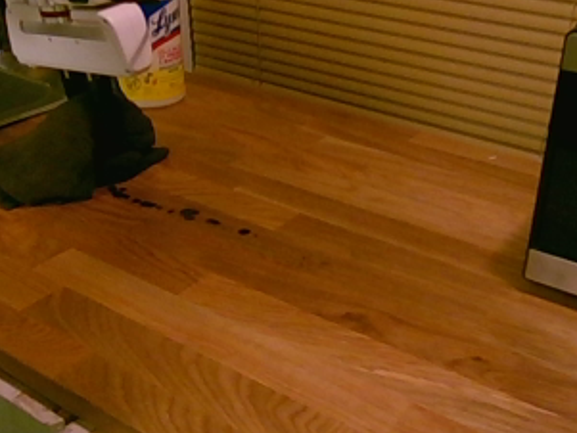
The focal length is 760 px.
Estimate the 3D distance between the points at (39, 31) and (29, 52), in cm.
3.5
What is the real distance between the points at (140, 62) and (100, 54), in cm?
4.9
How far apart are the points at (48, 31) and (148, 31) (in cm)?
12.9
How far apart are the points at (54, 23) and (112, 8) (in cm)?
10.0
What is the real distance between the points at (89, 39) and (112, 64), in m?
0.037
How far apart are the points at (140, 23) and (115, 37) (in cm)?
3.2
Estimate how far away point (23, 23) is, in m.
0.864
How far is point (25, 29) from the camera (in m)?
0.867
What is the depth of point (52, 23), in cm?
83.5
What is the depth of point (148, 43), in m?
0.802
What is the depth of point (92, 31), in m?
0.804
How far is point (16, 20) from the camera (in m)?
0.864
